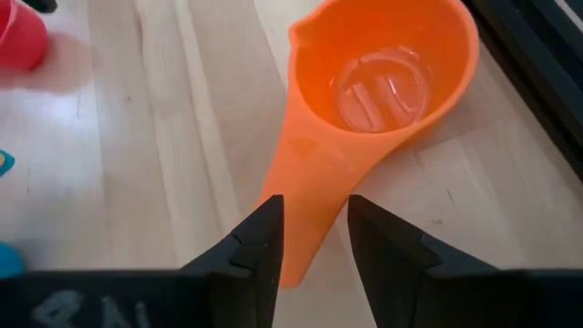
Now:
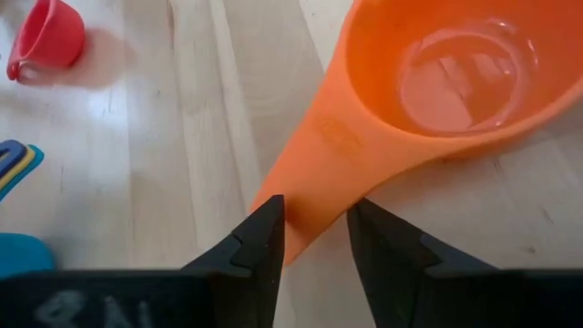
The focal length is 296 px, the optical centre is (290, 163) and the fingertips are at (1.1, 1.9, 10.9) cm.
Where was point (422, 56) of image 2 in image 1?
[352, 77]
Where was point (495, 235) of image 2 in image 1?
[415, 213]
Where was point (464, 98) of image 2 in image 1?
[388, 107]
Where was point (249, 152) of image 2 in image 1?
[218, 153]
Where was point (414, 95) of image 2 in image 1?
[352, 107]
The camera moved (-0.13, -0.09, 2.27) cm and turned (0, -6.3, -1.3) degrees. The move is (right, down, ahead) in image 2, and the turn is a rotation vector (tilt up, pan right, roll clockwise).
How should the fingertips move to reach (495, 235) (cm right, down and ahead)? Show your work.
In image 1: (415, 213)
Lens distortion: small
Corrected for the turn = (415, 213) rotated by (0, 6.3, 1.3) degrees = (454, 219)
Shift in x = 454 − 495 = -41 px
Pixels from centre = 454 − 290 = 164 px
Depth = (focal length × move right − pixels from centre × move ahead) ÷ shift = (296 × (-0.13) − 164 × 2.27) ÷ (-41) = (-38.48 − 372.28) ÷ (-41) = -410.76 ÷ (-41) = 10.0 cm
Right of the camera = (x − centre x) × depth ÷ focal length = (495 − 290) × 10.0 ÷ 296 = 6.9 cm
Down from the camera = (y − centre y) × depth ÷ focal length = (235 − 163) × 10.0 ÷ 296 = 2.4 cm
From the fingertips = (right, down, depth) − fingertips = (6.9, 2.4, 10.0) − (1.1, 1.9, 10.9) = (5.8, 0.5, -0.9) cm
Would the fingertips close on that exact spot? no
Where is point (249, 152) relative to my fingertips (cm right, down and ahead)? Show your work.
In image 1: (218, 153)
Lens distortion: small
Corrected for the turn = (218, 153) rotated by (0, 6.3, 1.3) degrees = (252, 152)
Shift in x = 252 − 249 = 3 px, too small to triangulate
Depth by eye ≈ 15.8 cm
Right of the camera = (x − centre x) × depth ÷ focal length = (249 − 290) × 15.8 ÷ 296 = -2.2 cm
Down from the camera = (y − centre y) × depth ÷ focal length = (152 − 163) × 15.8 ÷ 296 = -0.6 cm
From the fingertips = (right, down, depth) − fingertips = (-2.2, -0.6, 15.8) − (1.1, 1.9, 10.9) = (-3.3, -2.5, 4.9) cm
Would the fingertips close on that exact spot? no
